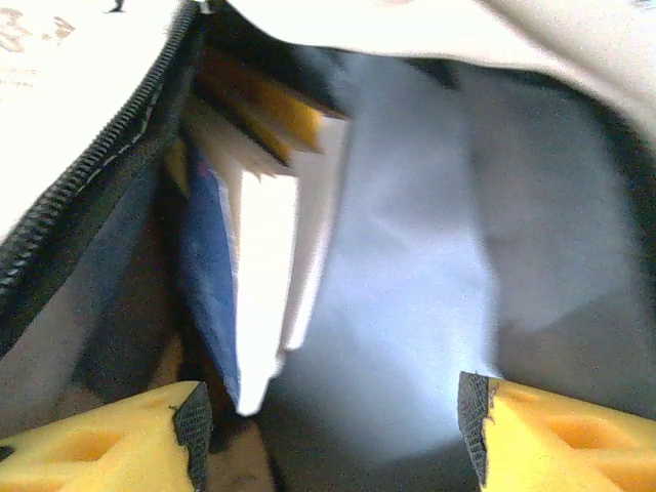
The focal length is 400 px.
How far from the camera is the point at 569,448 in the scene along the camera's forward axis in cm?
6.0

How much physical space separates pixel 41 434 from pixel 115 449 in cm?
1.6

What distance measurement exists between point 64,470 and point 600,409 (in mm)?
89

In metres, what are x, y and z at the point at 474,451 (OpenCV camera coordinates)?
(0.032, 0.045, 0.088)

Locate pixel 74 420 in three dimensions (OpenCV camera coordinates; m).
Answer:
(-0.046, 0.031, 0.071)

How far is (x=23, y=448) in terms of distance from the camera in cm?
6.3

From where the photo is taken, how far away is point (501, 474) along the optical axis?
7.4 cm

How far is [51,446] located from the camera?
0.210ft

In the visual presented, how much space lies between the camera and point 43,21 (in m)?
0.361

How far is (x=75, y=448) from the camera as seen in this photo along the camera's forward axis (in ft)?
0.223

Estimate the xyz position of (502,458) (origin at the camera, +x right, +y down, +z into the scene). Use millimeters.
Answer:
(32, 39, 73)

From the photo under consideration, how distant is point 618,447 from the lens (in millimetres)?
64

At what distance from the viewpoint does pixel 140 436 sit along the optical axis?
66 mm

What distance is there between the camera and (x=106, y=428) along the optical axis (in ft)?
0.228

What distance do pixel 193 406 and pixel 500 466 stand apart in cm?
6.2
